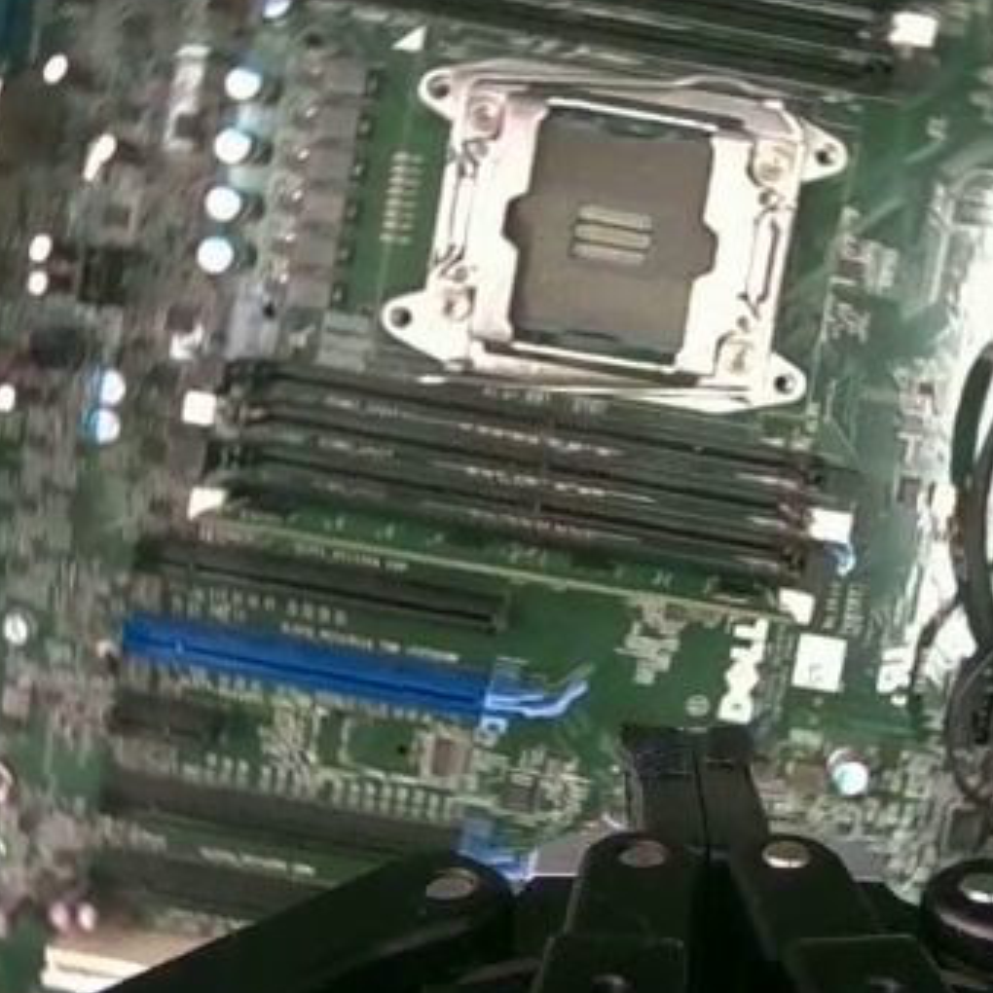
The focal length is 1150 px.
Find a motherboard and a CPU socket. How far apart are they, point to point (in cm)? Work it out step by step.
Motherboard: pixel (524, 240), depth ~ 27.6 cm
CPU socket: pixel (614, 214), depth ~ 27.6 cm
Difference in the image plane ~ 2.3 cm
Depth difference = 27.6 - 27.6 = 0.0 cm
Straight-line distance = sqrt(difference in the image plane**2 + depth difference**2) = sqrt(2.3**2 + 0.0**2) = 2.3 cm
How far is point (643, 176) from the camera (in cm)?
27.6
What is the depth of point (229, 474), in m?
0.28
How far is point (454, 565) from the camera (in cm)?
28.3
